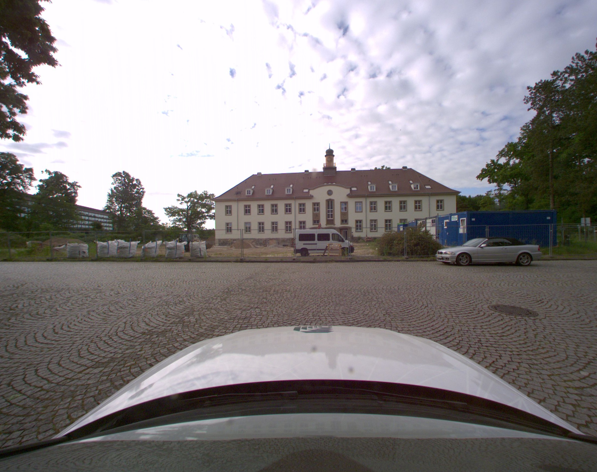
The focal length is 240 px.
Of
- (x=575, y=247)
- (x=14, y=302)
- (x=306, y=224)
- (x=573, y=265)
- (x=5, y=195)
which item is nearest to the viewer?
(x=14, y=302)

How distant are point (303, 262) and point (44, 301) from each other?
10990 mm

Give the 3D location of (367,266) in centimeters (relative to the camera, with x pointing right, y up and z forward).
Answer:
(337, -147, 1124)

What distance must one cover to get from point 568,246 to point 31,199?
103 meters

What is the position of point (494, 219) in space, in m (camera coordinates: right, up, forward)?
(14.22, 1.16, 16.38)

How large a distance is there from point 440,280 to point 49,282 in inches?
546

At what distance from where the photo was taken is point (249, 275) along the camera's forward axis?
9367 millimetres

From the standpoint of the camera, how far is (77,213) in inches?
2852

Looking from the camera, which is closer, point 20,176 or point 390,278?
point 390,278

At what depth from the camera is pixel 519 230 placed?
16.2m

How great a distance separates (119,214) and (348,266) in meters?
83.3

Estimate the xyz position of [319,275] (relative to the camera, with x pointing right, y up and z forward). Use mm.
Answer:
(800, -1464, 8801)

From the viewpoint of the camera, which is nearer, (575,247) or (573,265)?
(573,265)

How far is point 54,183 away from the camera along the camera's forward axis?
71289 mm

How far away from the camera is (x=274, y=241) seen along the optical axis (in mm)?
50638

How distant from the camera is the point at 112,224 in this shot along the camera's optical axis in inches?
3040

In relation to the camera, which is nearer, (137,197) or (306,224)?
(306,224)

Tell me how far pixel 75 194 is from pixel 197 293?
98.5 m

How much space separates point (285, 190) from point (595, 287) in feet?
160

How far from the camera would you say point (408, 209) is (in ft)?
153

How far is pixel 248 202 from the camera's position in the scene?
168 feet

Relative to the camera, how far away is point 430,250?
1488 cm

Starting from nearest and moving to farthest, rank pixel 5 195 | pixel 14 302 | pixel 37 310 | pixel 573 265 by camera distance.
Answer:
1. pixel 37 310
2. pixel 14 302
3. pixel 573 265
4. pixel 5 195
